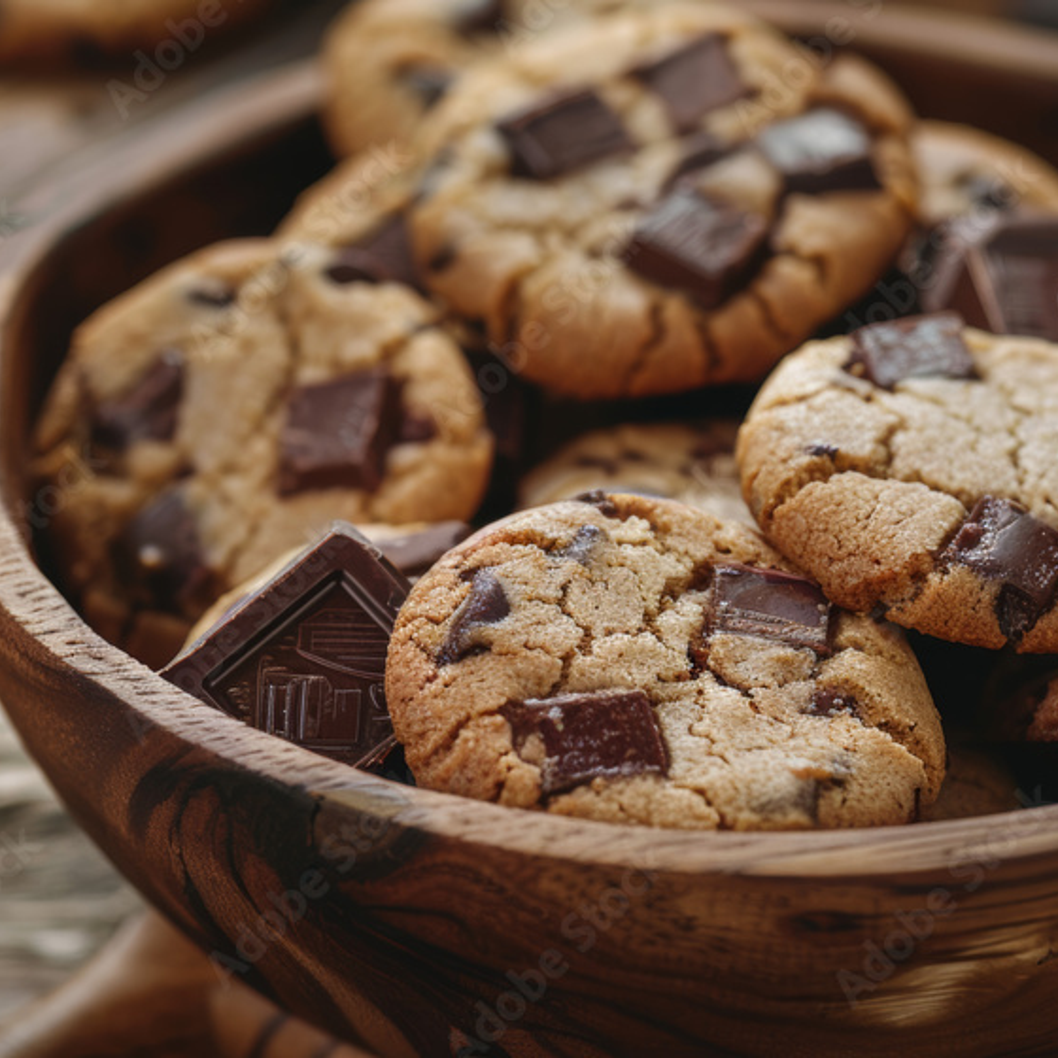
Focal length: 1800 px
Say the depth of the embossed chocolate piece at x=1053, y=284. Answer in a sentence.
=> The camera's distance to the embossed chocolate piece at x=1053, y=284 comes out to 0.267 metres.
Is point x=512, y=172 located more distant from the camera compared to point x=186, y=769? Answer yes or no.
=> Yes
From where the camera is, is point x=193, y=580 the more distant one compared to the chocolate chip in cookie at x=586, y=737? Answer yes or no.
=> Yes
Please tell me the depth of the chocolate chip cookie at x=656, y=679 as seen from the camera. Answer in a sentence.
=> The camera is separated from the chocolate chip cookie at x=656, y=679 by 0.212 metres.
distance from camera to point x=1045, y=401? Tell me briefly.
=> From the lens, point x=1045, y=401 is about 0.236 metres away.
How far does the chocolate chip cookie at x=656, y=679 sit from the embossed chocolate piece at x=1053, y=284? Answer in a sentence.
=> Measured point to point, the embossed chocolate piece at x=1053, y=284 and the chocolate chip cookie at x=656, y=679 are 0.102 metres apart.
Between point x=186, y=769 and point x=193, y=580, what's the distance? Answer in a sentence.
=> Taking depth into account, point x=186, y=769 and point x=193, y=580 are 0.068 metres apart.
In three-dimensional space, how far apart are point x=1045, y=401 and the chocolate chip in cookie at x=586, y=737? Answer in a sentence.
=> distance from point x=1045, y=401 to the chocolate chip in cookie at x=586, y=737 is roughly 0.082 metres
